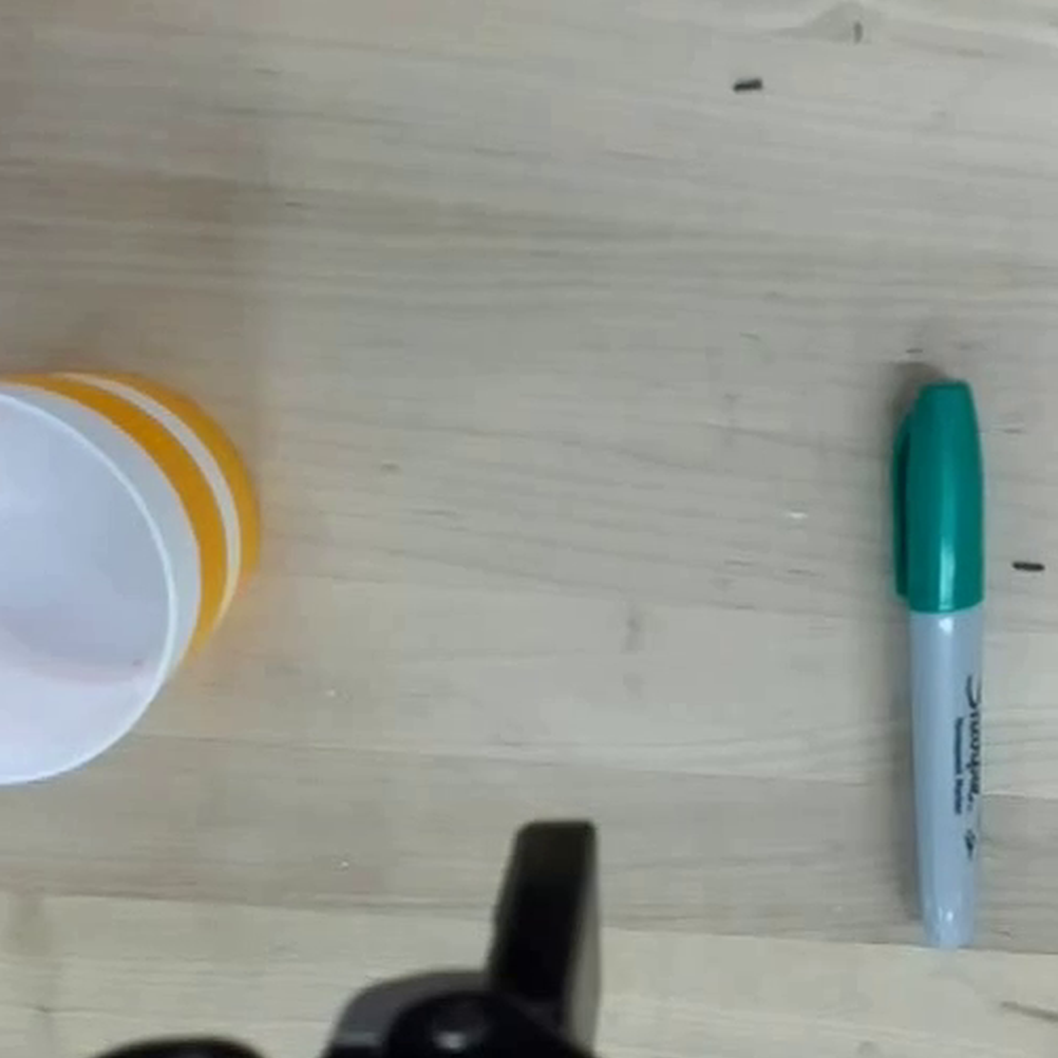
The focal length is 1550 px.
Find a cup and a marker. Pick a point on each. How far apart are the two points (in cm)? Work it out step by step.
Cup: pixel (3, 522), depth ≈ 34.1 cm
Marker: pixel (940, 438), depth ≈ 34.6 cm
Offset across the image ≈ 20.8 cm
Depth offset = 34.6 - 34.1 = 0.5 cm
Total distance = √(offset across the image² + depth offset²) = √(20.8² + 0.5²) = 20.8 cm
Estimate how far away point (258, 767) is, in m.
0.375
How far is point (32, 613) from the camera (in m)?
0.346
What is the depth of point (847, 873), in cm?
39.3
